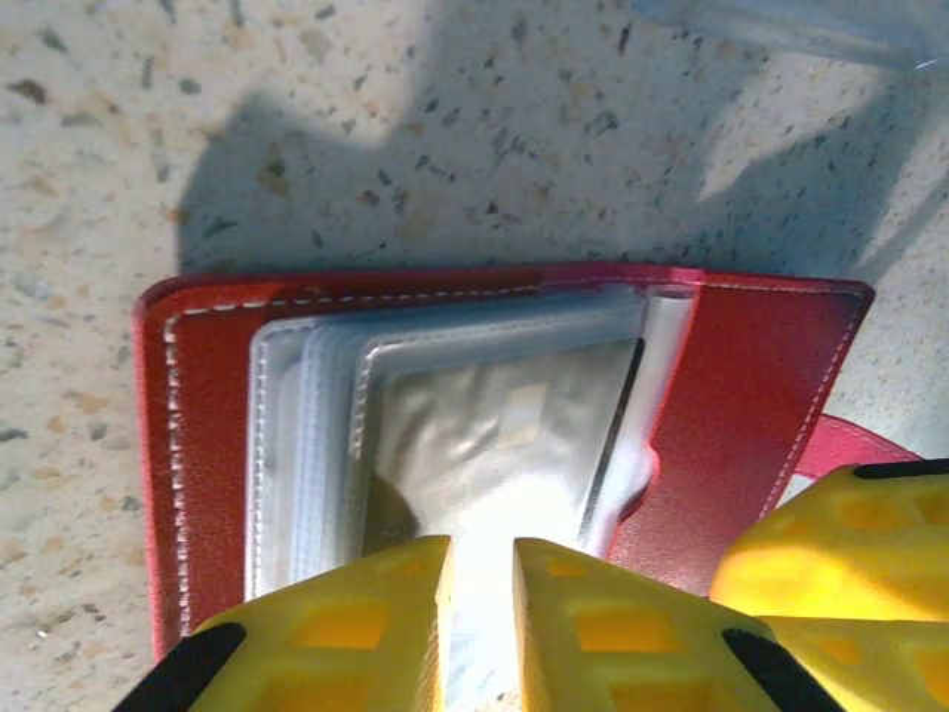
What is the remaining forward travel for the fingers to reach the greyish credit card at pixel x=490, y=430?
Only counting the approach direction, the greyish credit card at pixel x=490, y=430 is forward of the fingertip plane by 0.8 cm.

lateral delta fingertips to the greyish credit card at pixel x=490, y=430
Seen from the wrist camera, the greyish credit card at pixel x=490, y=430 is offset from the fingertips by 0.1 cm to the right.

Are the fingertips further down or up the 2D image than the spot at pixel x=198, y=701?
In the 2D image, the fingertips appear further up.

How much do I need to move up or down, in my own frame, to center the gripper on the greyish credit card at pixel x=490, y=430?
In the end effector frame, the vertical misalignment between the approach axis and the greyish credit card at pixel x=490, y=430 is 2.1 cm up.

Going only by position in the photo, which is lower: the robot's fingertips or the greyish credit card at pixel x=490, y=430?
The robot's fingertips are lower in the photo.

